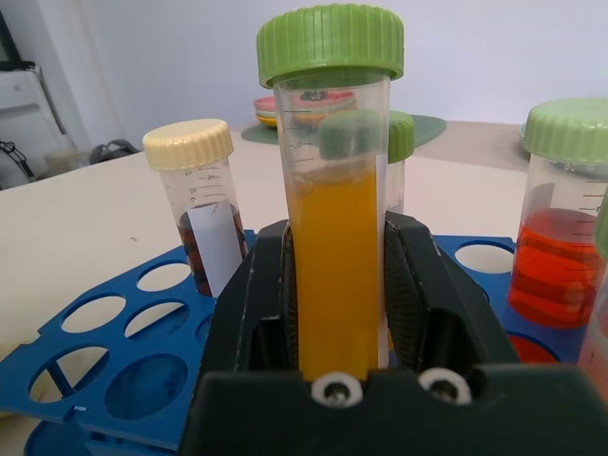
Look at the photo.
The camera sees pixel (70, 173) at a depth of 56.8 cm.
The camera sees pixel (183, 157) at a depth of 13.7 cm.
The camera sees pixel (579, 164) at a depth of 10.9 cm.
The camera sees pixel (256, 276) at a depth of 7.6 cm.
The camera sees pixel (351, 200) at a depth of 8.4 cm.
